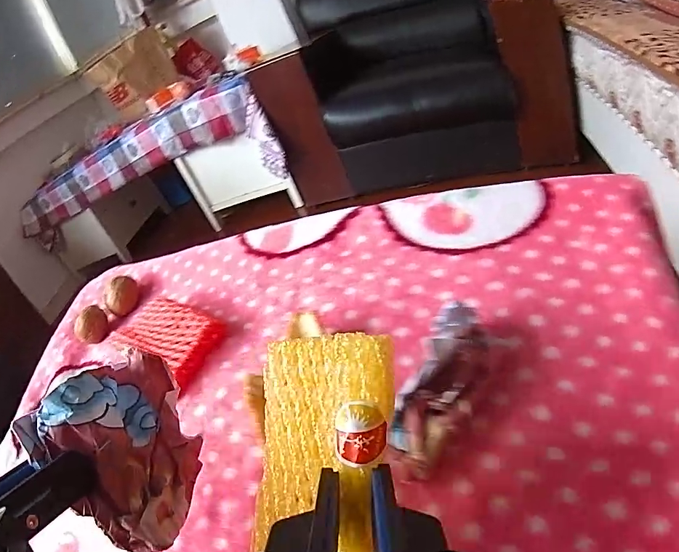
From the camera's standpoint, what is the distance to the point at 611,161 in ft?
3.29

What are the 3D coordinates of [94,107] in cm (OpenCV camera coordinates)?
(-139.6, -104.5, 219.4)

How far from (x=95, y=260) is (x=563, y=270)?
6.987 ft

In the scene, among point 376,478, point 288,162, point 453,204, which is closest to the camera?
point 376,478

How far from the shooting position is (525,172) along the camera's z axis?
4.228 feet

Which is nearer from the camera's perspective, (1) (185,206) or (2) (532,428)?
(2) (532,428)

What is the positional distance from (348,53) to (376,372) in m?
1.69

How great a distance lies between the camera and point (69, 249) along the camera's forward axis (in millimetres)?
1891

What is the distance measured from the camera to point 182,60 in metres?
1.86

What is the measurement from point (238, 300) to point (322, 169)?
1179 millimetres

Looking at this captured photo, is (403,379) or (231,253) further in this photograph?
(231,253)

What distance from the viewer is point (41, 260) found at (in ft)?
5.98

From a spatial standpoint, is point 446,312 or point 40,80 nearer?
point 446,312

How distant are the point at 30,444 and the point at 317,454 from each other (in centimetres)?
12.5

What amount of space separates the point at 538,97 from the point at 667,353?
47.52 inches

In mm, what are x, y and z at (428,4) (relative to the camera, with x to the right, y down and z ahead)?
(311, -1047, 1445)

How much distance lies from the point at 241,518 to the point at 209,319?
0.14 m

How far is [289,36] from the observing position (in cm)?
174.4

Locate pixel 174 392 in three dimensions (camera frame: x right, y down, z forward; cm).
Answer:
(-7.6, 5.0, 18.8)

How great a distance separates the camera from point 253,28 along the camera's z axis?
68.65 inches

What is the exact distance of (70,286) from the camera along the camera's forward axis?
196.2cm

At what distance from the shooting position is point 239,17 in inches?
67.67

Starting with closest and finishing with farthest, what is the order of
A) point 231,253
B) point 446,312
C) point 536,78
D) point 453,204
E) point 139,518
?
point 139,518
point 446,312
point 453,204
point 231,253
point 536,78
